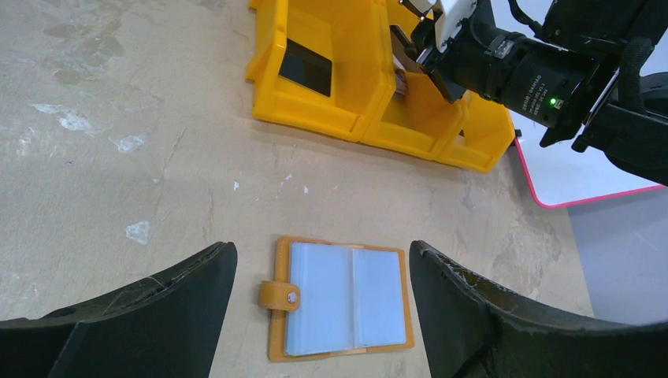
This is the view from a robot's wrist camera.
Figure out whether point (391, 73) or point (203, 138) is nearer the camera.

point (203, 138)

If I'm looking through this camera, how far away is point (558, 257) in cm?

61.7

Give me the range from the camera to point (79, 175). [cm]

23.5

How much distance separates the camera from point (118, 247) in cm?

23.7

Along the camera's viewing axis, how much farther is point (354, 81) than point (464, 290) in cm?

27.8

